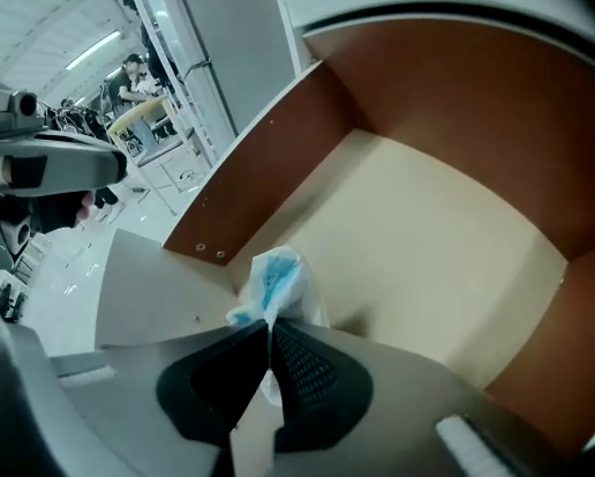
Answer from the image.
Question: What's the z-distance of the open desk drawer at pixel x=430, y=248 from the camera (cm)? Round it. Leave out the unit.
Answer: 13

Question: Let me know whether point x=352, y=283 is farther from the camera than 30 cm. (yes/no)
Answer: no

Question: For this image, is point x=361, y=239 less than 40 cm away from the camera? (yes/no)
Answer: yes

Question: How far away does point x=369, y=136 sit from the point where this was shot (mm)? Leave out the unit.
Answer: 195

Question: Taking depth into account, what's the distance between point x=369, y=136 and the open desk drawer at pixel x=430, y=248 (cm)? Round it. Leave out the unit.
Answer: 15

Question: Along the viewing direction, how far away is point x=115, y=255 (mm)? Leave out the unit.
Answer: 111

